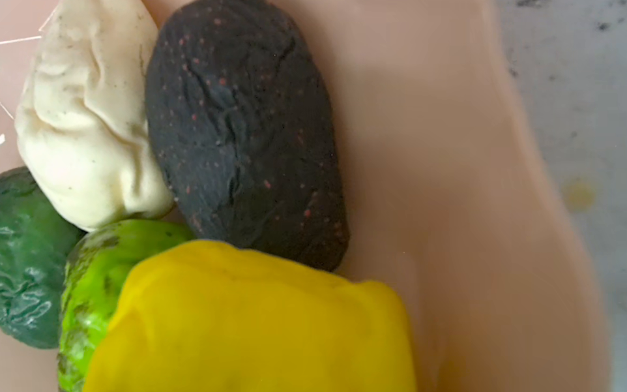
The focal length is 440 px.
What's the z-distance of the spot at pixel (32, 186) from the camera?
1. 3 inches
2. 2 inches
3. 1 inch
4. 6 inches
Answer:
4. 6 inches
What's the straight distance from the spot at pixel (184, 144) over to the spot at pixel (16, 329)?
1. 2 inches
2. 8 inches
3. 4 inches
Answer:
3. 4 inches
Relative to the camera, is the spot at pixel (27, 256) farther off than the spot at pixel (184, 144)?
1. Yes
2. No
Answer:
1. Yes
